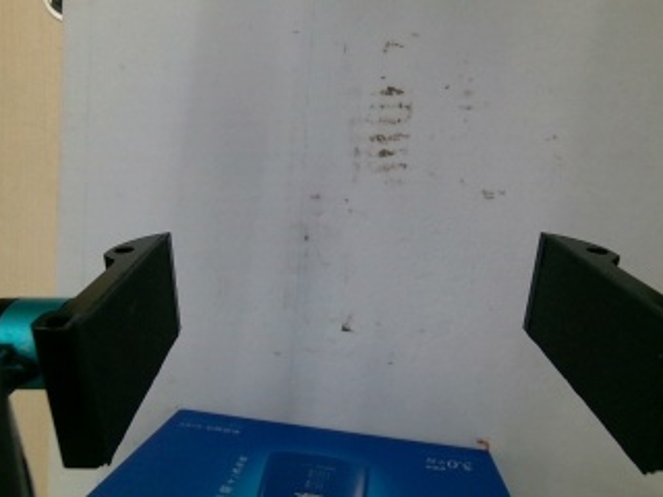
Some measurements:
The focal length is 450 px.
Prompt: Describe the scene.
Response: Two black gripper jaws reach in from the left and right over a pale surface with dark brown smudges. Part of a blue printed item shows at the bottom edge, and a tan strip runs down the left side.

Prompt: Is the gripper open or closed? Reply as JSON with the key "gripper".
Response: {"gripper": "open"}

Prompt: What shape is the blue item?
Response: Rectangular, like a box

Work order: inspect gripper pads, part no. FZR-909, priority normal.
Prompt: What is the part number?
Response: FZR-909

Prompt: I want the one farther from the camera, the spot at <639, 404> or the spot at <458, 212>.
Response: The spot at <458, 212>.

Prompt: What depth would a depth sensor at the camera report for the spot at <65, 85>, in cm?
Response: About 35.1cm.

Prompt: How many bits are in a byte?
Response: Eight bits

